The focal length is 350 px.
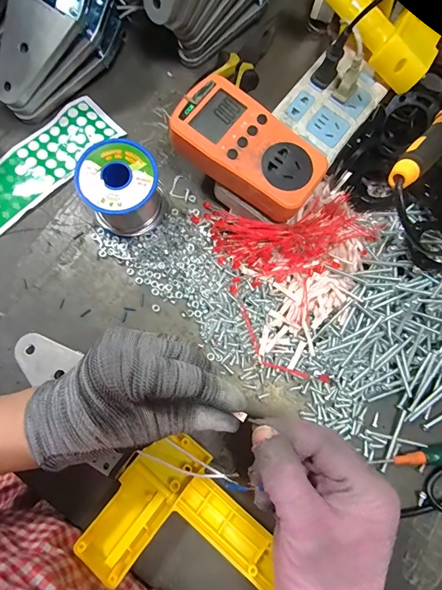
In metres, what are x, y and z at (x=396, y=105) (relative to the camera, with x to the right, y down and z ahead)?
(0.167, -0.181, 0.336)

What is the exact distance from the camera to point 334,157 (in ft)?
1.103

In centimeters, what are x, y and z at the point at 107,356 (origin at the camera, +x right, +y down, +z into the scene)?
(-6.4, 3.4, 19.8)

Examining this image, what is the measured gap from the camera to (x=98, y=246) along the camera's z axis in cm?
33.7

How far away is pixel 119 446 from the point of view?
0.682ft

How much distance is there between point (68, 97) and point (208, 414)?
1.149ft

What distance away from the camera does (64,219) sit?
344 mm

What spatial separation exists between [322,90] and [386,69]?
0.065m

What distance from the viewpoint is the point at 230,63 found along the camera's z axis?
36.8cm

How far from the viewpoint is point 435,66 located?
0.380 meters

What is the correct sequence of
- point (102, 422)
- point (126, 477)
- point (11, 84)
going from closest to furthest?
point (102, 422), point (126, 477), point (11, 84)

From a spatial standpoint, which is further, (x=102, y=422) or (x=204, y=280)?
(x=204, y=280)

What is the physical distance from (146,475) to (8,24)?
0.422 metres

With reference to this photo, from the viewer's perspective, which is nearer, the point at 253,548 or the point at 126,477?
the point at 253,548

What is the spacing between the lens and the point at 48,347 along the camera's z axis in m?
0.308

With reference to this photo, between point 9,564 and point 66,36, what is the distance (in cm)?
40.4

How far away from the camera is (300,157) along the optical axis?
0.290m

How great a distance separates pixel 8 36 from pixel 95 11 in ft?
0.270

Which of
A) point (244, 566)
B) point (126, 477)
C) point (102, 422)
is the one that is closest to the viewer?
point (102, 422)

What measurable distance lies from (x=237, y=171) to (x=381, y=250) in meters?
0.160

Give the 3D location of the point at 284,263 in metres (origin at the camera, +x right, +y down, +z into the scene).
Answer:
(0.058, -0.029, 0.325)

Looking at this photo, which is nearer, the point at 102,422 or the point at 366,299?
the point at 102,422

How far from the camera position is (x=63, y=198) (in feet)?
1.140
